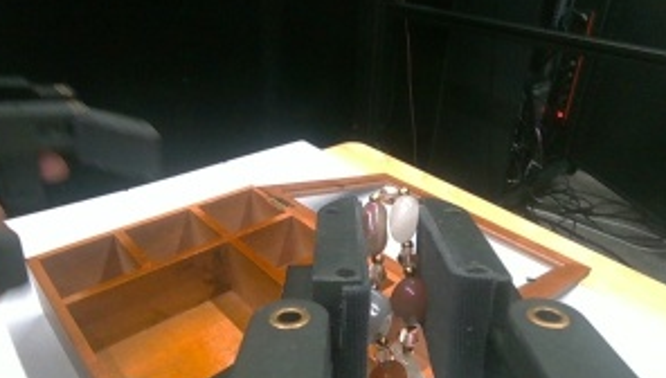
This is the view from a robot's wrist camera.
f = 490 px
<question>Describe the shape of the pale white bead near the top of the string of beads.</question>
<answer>The pale white bead is oval.</answer>
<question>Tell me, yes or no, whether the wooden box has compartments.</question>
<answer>Yes, the wooden box is divided into compartments.</answer>
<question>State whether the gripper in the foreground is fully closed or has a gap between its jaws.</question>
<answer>The gripper is partly open, with a gap between its jaws.</answer>
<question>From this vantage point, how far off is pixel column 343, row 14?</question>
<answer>About 150 cm.</answer>
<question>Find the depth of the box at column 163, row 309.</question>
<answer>About 36 cm.</answer>
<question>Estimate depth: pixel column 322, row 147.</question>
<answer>About 164 cm.</answer>
